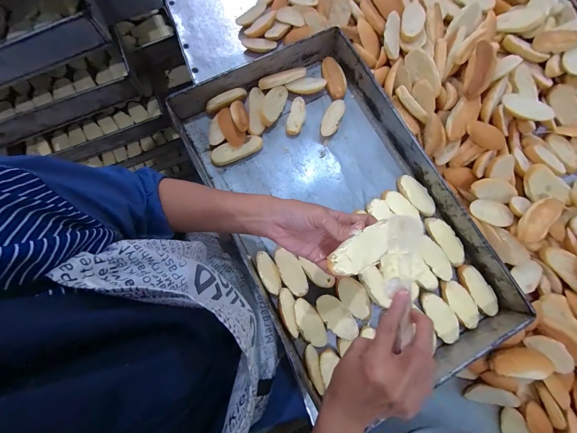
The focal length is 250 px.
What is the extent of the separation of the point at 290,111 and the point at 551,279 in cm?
55.4

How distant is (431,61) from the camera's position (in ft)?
1.42

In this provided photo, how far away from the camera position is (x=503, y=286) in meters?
0.41

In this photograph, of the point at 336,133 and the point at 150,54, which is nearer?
the point at 336,133

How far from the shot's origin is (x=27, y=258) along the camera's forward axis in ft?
0.49

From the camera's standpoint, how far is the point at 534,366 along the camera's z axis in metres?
0.37

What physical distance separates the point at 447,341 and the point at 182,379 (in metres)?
0.42

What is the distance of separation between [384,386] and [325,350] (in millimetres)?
207

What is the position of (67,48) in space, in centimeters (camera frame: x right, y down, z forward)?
(-35.6, -27.1, 39.9)

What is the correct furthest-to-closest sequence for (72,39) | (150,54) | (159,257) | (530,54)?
(150,54) → (530,54) → (72,39) → (159,257)

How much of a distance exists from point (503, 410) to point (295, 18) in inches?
32.25

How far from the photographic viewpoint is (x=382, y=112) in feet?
1.58

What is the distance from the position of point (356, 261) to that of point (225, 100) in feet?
1.29

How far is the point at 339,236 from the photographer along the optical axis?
0.28m

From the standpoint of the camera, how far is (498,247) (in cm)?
43.2

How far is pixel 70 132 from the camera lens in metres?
0.63

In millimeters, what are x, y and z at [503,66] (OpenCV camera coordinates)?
(372, -260, 428)

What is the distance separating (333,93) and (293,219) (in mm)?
345

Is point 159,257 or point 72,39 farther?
point 72,39

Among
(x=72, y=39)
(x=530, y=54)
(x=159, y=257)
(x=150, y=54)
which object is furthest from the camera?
(x=150, y=54)

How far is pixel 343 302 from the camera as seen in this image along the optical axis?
1.399 feet

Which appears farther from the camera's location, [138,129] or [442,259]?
[138,129]

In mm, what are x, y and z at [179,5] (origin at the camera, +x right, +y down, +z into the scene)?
(-245, -475, 559)
